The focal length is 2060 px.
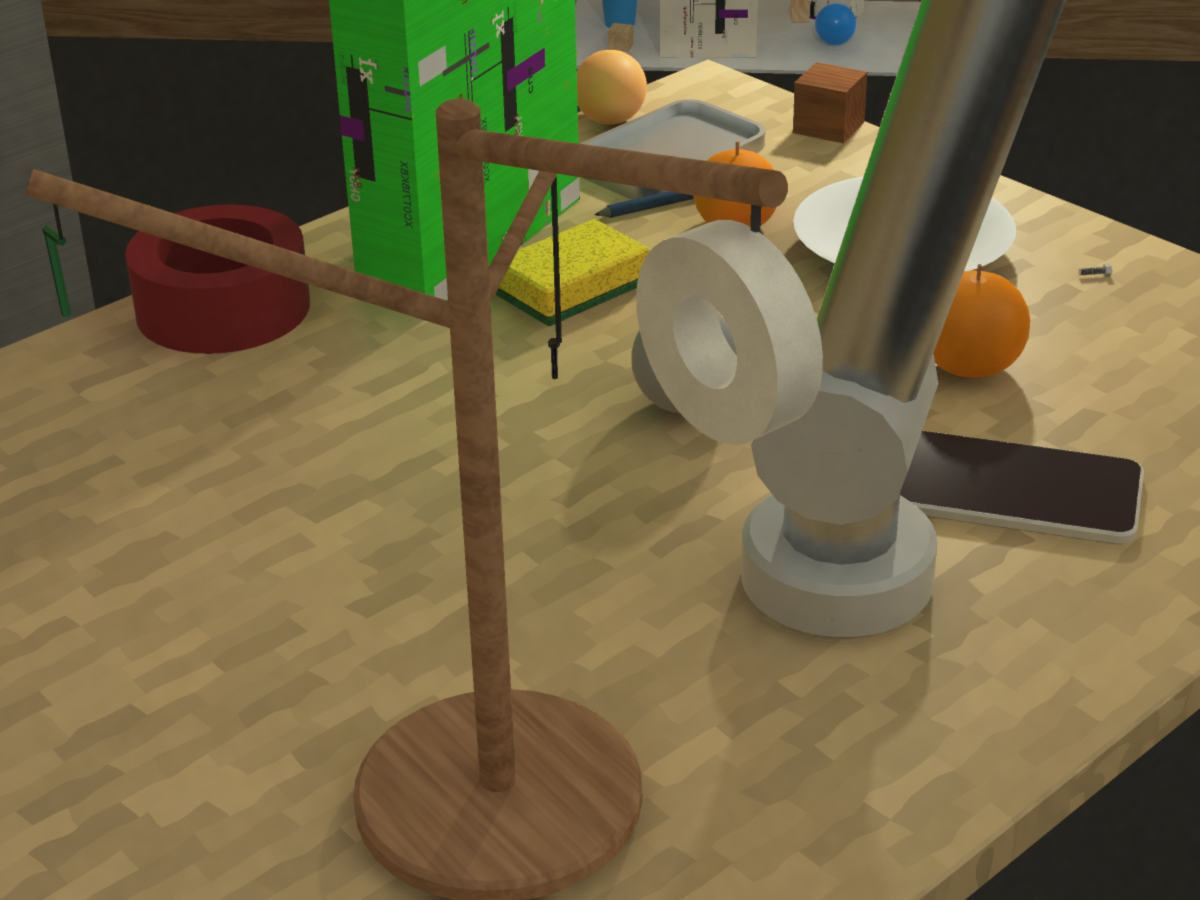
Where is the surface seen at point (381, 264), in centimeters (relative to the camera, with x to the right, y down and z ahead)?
(-14.3, -12.2, 135.3)

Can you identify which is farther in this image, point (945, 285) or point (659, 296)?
point (945, 285)

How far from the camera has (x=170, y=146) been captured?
3.68 m

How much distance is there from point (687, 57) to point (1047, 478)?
2222mm

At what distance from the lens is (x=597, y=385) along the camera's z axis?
1285mm

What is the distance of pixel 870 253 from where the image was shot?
970 mm

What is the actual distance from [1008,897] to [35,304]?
151.7 centimetres

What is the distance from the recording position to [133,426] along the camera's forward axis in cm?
125.5

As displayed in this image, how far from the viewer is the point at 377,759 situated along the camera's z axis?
98.5 cm

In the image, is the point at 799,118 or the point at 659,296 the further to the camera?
the point at 799,118

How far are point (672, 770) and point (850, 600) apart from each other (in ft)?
0.45

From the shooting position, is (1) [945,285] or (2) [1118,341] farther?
(2) [1118,341]

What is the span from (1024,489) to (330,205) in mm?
2453

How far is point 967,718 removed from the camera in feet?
3.36

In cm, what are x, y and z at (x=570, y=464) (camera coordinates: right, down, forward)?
(-1.7, 0.9, 121.4)

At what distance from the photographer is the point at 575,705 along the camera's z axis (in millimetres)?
1015

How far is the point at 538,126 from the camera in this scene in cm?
141.3

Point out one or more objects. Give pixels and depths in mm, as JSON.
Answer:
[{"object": "cube", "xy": [829, 102], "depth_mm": 1553}]
